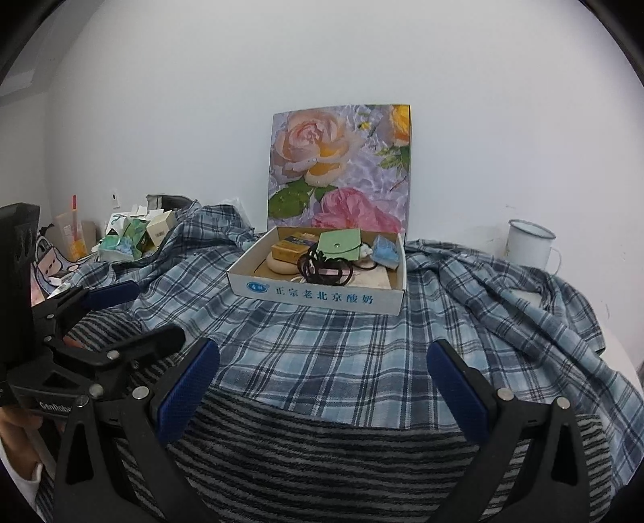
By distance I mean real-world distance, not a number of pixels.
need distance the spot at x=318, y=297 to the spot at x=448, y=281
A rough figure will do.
19 centimetres
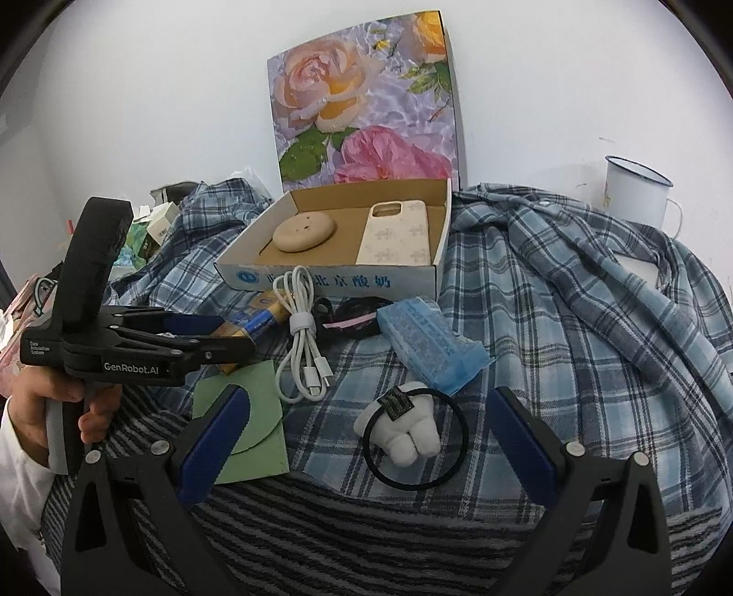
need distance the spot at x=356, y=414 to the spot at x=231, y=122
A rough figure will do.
58 centimetres
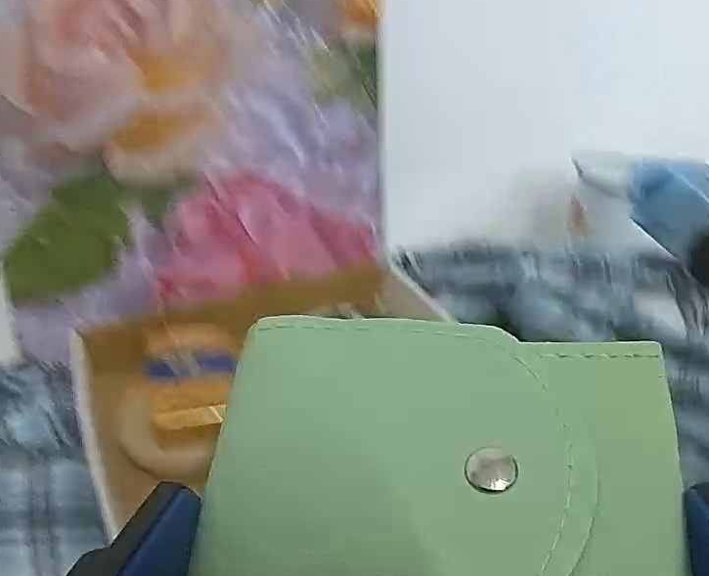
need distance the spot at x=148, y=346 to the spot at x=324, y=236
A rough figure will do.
16 centimetres
